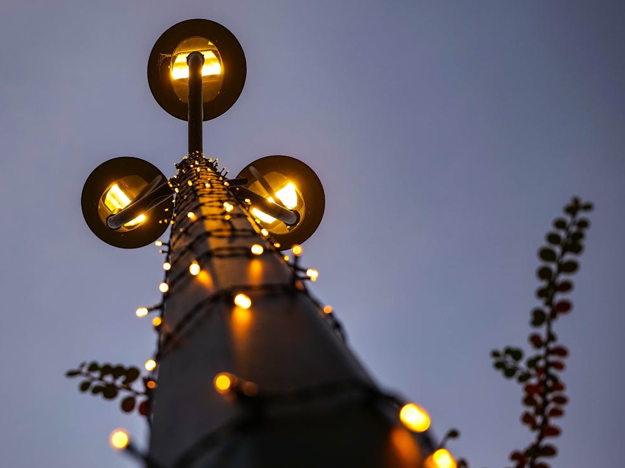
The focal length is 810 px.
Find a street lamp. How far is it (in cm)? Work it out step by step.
Position in the image: (126, 202)
Opposite edges: (96, 167), (156, 237)
Span in pixels = √((156 − 96)² + (237 − 167)²) = 92 px
Actual span ≈ 47.1 cm
Distance from the camera = focal length × actual span ÷ span in pixels = 810 × 47.1 ÷ 92 = 414.7 cm
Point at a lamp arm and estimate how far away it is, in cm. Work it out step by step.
Position in the image: (141, 203)
Opposite edges: (109, 226), (167, 184)
Span in pixels = √((167 − 109)² + (226 − 184)²) = 72 px
Actual span ≈ 34.6 cm
Distance from the camera = focal length × actual span ÷ span in pixels = 810 × 34.6 ÷ 72 = 389.2 cm
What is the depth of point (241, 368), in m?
2.206
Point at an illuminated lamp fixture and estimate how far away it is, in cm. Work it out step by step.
Position in the image: (212, 70)
Opposite edges: (148, 79), (245, 57)
Span in pixels = √((245 − 148)² + (79 − 57)²) = 99 px
Actual span ≈ 57.1 cm
Distance from the camera = focal length × actual span ÷ span in pixels = 810 × 57.1 ÷ 99 = 467.2 cm
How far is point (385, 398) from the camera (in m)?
2.127
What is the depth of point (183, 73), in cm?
471.7
